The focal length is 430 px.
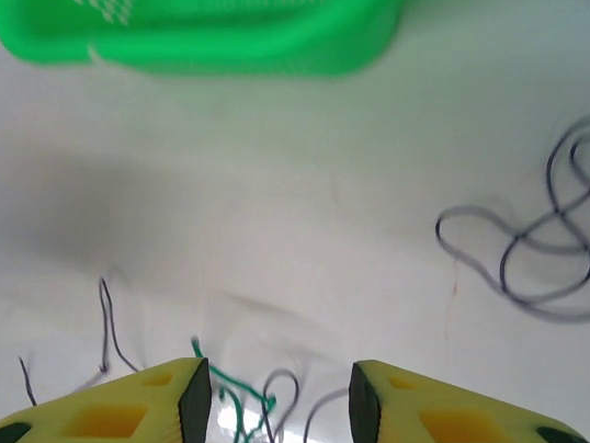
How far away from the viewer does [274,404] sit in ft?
0.801

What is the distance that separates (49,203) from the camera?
0.349 meters

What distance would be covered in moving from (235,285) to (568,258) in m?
0.176

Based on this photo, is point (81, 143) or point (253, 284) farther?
point (81, 143)

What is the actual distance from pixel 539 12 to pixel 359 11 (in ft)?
0.403

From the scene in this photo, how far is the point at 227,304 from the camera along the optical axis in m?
0.267

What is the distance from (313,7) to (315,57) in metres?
0.081

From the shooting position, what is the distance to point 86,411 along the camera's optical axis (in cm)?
6.7

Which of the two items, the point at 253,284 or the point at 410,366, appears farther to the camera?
the point at 253,284

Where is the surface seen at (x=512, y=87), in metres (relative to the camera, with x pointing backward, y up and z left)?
(-0.221, 0.068, -0.109)

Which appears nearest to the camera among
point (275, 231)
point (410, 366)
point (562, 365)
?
point (562, 365)

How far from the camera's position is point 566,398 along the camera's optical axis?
0.630ft

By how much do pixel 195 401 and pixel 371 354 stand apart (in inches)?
6.36

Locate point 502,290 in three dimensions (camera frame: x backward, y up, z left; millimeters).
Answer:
(-209, -33, -99)

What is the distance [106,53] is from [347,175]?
0.460ft

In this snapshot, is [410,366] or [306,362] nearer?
[410,366]

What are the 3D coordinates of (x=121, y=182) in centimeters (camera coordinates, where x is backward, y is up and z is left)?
(-32.0, 2.9, 13.2)

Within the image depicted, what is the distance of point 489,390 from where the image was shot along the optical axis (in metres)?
0.204

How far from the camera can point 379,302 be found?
23.0 centimetres

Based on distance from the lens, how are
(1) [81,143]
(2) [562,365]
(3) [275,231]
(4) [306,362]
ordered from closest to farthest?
(2) [562,365]
(4) [306,362]
(3) [275,231]
(1) [81,143]

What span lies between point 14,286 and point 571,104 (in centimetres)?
41.0

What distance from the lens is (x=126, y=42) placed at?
199 mm

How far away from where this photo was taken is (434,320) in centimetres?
21.8
